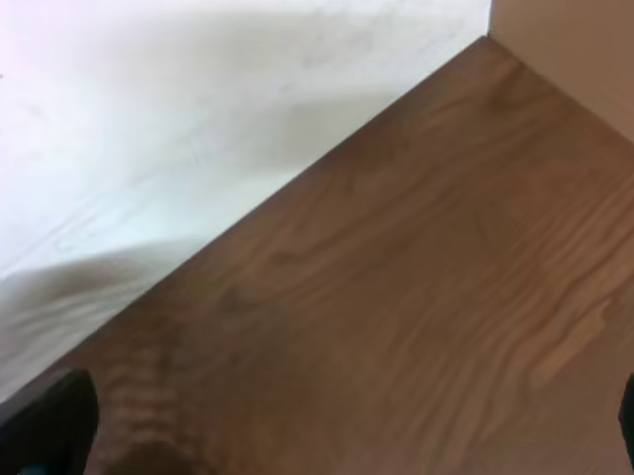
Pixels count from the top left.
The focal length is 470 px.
Of pixel [397, 407] and pixel [203, 53], the camera is closer to pixel [203, 53].
Measured from the camera, the closer of pixel [52, 96] and pixel [593, 296] is pixel [52, 96].
The white wall at [129, 140] lies at roughly 15.7 inches from the camera.
The depth of pixel [119, 159] is 16.0 inches.
